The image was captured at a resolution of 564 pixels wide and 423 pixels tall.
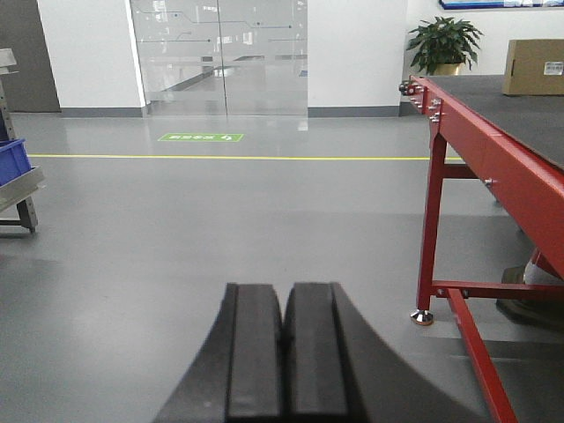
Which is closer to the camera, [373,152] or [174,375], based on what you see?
[174,375]

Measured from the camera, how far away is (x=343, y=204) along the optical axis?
2406 millimetres

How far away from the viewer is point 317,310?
4.09 inches

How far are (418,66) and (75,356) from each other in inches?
154.03

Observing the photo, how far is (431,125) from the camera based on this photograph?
1.407m

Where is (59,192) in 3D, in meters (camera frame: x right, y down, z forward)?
(-1.363, -0.031, 2.727)

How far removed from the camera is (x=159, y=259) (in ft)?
6.341

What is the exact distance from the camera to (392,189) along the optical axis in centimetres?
259.8

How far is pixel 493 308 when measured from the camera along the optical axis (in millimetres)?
1581

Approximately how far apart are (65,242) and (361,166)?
1849 millimetres

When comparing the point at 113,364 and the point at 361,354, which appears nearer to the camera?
the point at 361,354

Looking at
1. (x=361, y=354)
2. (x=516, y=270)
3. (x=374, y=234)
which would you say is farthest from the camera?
(x=374, y=234)

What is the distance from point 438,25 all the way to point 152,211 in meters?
3.157

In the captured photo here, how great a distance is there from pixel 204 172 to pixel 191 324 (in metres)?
1.626

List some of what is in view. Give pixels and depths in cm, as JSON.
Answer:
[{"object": "red table", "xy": [493, 149], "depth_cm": 85.9}, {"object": "brown cardboard package", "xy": [534, 67], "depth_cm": 128.4}]

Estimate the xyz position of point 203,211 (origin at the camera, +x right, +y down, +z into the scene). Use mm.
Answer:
(-424, 78, 2384)

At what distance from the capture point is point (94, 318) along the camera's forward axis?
62.02 inches

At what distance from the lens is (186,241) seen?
207.9 centimetres
